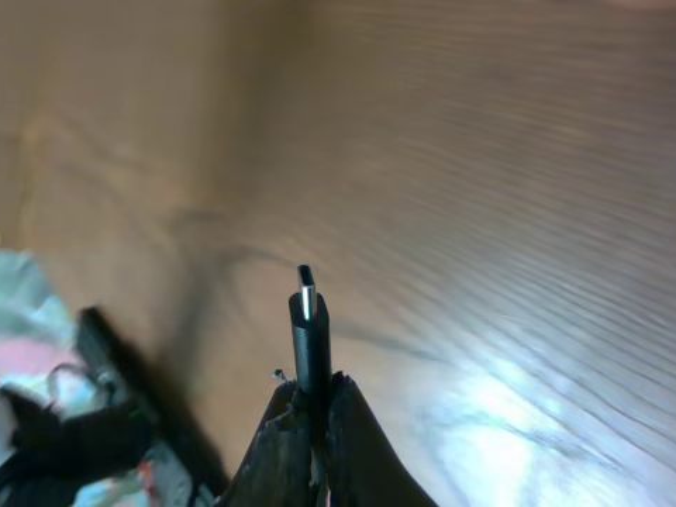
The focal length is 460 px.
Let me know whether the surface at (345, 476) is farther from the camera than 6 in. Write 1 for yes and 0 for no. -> 0
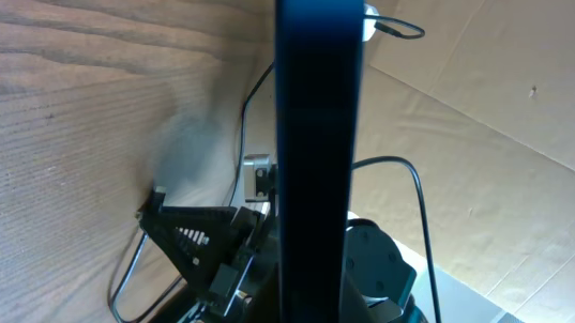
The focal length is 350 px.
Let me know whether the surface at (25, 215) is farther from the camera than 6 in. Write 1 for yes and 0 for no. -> 1
